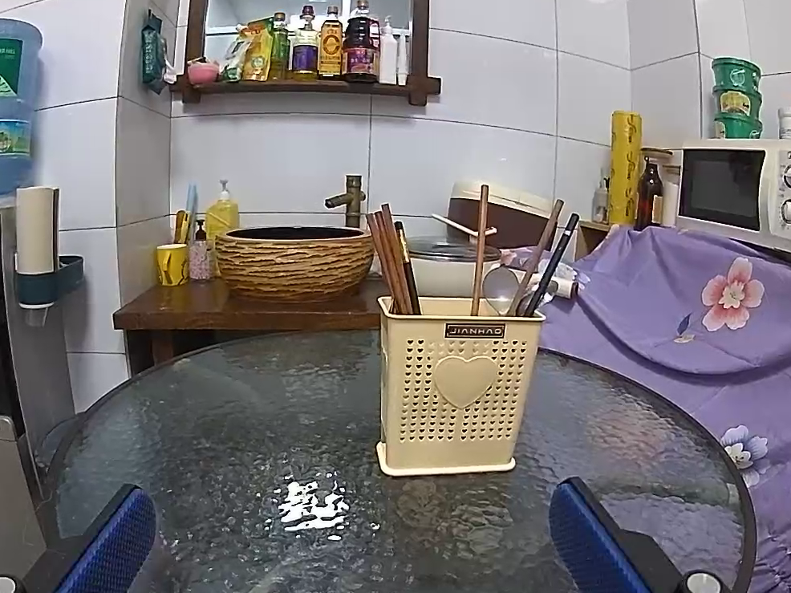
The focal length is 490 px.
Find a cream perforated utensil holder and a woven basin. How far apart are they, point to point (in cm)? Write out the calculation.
Cream perforated utensil holder: at (454, 384), depth: about 41.8 cm
Woven basin: at (294, 261), depth: about 100.9 cm
Offset in the image plane: about 29.5 cm
Depth offset = 100.9 - 41.8 = 59.1 cm
Total distance = sqrt(offset in the image plane^2 + depth offset^2) = sqrt(29.5^2 + 59.1^2) = 66.1 cm
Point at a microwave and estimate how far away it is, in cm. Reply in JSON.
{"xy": [748, 188], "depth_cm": 79.6}
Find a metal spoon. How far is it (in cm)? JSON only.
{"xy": [500, 284], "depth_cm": 45.3}
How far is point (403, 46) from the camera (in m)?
1.235
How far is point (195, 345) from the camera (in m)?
1.088
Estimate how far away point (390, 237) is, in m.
0.443
